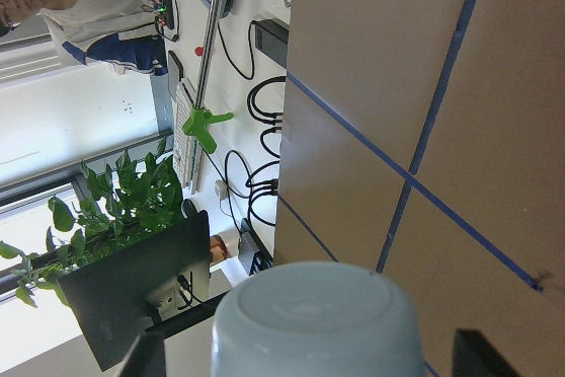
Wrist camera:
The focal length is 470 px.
Straight-line range from the fingertips to the white IKEA cup at pixel 317,338: 1.8 in.
